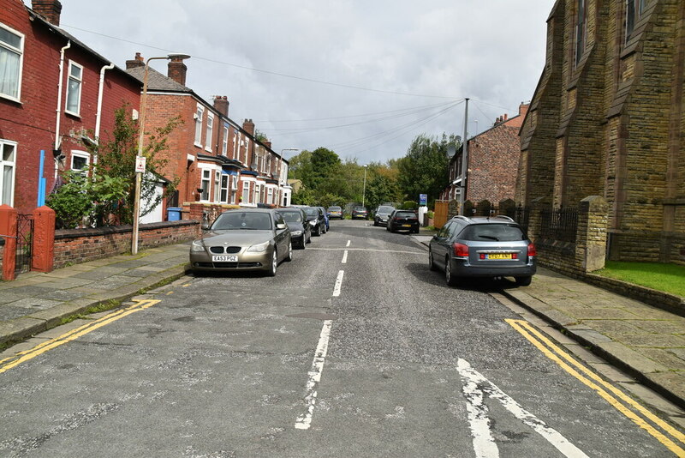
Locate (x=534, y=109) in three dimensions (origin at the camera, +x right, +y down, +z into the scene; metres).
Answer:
(8.46, -5.26, 22.34)

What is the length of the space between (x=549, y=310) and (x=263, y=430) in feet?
21.7

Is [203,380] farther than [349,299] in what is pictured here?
No

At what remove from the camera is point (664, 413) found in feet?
14.9

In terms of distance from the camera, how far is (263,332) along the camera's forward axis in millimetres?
6676

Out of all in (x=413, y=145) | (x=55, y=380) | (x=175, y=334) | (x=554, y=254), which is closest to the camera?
(x=55, y=380)

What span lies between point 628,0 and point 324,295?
14.7 m

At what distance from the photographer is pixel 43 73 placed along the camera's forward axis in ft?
51.6

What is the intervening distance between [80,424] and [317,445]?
5.80ft

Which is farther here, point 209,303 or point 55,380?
point 209,303

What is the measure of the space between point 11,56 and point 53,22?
15.7 ft

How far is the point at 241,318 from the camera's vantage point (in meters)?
7.44

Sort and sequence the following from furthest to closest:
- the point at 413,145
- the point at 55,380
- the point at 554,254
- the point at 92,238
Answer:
1. the point at 413,145
2. the point at 554,254
3. the point at 92,238
4. the point at 55,380

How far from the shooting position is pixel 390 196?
257 feet

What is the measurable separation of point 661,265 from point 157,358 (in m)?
12.8

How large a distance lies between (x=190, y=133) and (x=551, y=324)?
24165mm

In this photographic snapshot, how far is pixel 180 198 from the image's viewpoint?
91.8 ft

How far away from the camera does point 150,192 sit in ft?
49.1

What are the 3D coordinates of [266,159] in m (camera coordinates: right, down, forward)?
(-7.82, -7.11, 52.38)

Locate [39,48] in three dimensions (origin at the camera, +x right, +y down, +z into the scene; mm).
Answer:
(-9254, -5511, 15516)

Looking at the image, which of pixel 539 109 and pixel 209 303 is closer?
pixel 209 303

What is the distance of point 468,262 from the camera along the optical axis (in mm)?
10828

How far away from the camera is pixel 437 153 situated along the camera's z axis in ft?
193
